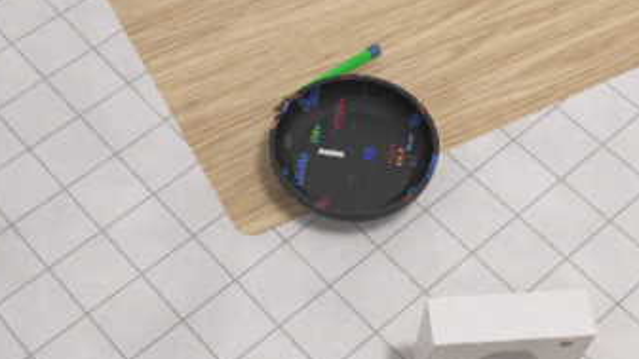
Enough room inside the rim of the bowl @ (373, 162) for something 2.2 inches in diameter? Yes
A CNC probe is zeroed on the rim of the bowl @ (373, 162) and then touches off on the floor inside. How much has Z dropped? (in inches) 0.9 inches
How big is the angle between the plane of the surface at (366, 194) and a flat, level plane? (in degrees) 0°
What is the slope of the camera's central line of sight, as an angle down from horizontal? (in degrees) 58°
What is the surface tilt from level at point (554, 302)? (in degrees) 0°
